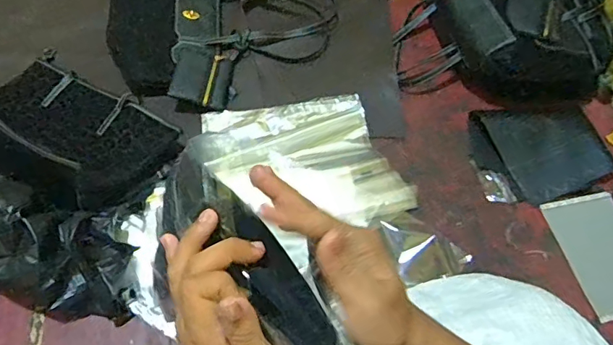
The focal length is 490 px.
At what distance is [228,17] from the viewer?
1085 millimetres

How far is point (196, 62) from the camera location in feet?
3.18

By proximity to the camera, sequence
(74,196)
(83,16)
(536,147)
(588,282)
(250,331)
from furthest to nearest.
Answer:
(83,16) → (536,147) → (588,282) → (74,196) → (250,331)

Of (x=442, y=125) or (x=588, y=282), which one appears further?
(x=442, y=125)

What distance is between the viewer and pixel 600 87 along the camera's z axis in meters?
1.03

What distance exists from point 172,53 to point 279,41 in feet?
0.73

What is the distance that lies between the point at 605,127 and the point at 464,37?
0.34m

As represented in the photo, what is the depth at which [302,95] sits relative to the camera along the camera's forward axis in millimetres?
1000

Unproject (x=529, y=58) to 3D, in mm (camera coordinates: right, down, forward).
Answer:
(426, -221, 971)

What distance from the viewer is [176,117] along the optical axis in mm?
904

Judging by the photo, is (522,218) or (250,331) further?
(522,218)

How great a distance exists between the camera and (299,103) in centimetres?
97.4

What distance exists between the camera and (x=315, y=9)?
1.09 m

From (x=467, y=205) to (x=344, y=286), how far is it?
2.123 feet

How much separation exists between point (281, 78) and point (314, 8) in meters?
0.20

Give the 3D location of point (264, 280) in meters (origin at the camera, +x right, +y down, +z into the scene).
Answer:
(-0.028, 0.071, 0.323)

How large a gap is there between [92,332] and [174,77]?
48.6 centimetres

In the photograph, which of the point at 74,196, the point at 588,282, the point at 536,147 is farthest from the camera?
the point at 536,147

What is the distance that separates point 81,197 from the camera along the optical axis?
29.18 inches

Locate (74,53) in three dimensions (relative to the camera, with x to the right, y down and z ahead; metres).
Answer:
(-0.733, -0.377, 1.495)

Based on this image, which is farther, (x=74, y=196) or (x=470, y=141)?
(x=470, y=141)

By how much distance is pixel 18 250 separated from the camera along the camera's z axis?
690mm

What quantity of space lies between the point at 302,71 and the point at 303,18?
0.15 metres
